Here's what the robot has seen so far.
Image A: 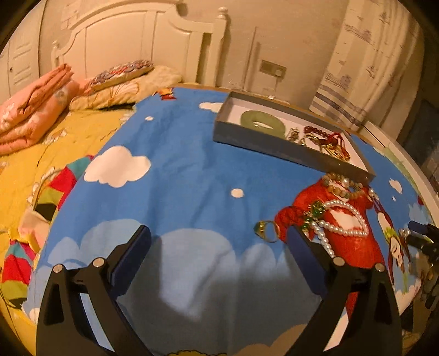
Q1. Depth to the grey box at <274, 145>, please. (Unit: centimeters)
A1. Measured from the camera, the grey box at <274, 145> is 21.0 centimetres away.

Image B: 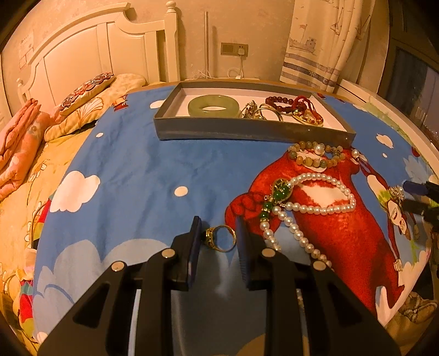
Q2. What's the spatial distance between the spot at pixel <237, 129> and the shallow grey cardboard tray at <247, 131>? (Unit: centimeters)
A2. The real-world distance between the spot at pixel <237, 129> and the shallow grey cardboard tray at <247, 131> is approximately 1.2 centimetres.

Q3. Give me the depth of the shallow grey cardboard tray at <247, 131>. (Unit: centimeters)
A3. Looking through the camera, the shallow grey cardboard tray at <247, 131> is about 19.4 centimetres away.

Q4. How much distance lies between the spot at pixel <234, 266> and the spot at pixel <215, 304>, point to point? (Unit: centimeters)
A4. A straight line from the spot at pixel <234, 266> to the spot at pixel <215, 304> would be 3.1 centimetres long.

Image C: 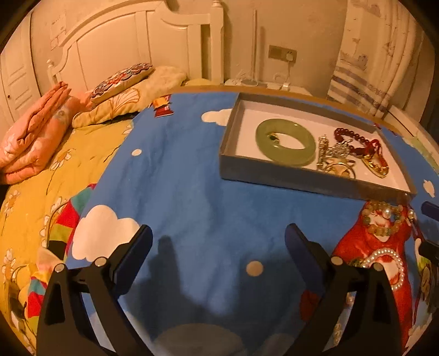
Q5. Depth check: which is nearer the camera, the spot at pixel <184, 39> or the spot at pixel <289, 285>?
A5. Between the spot at pixel <184, 39> and the spot at pixel <289, 285>, the lens is nearest to the spot at pixel <289, 285>.

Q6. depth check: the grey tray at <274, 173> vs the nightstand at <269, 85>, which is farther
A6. Looking at the grey tray at <274, 173> and the nightstand at <269, 85>, the one further back is the nightstand.

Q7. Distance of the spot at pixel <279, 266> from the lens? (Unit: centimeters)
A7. In this image, the depth of the spot at pixel <279, 266> is roughly 11.0 centimetres.

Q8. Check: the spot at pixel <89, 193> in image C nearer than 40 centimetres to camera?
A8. Yes.

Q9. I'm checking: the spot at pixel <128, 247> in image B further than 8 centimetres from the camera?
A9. Yes.

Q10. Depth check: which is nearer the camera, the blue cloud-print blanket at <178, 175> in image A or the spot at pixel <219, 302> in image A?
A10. Weighing the blue cloud-print blanket at <178, 175> in image A against the spot at pixel <219, 302> in image A for camera distance, the nearer is the spot at pixel <219, 302> in image A.

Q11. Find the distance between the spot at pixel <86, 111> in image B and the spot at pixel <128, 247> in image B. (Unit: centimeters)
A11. Measured point to point, the spot at pixel <86, 111> in image B and the spot at pixel <128, 247> in image B are 78.9 centimetres apart.

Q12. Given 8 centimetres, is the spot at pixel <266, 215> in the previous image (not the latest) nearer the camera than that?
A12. No.

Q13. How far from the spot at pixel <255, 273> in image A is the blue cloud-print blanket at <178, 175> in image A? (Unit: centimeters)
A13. Straight-line distance, the blue cloud-print blanket at <178, 175> in image A to the spot at pixel <255, 273> in image A: 11.7 centimetres.

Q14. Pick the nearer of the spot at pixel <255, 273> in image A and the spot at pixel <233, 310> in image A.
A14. Comparing the spot at pixel <255, 273> in image A with the spot at pixel <233, 310> in image A, the nearer to the camera is the spot at pixel <233, 310> in image A.

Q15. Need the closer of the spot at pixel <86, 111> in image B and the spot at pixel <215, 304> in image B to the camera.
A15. Of the spot at pixel <215, 304> in image B and the spot at pixel <86, 111> in image B, the one nearer the lens is the spot at pixel <215, 304> in image B.

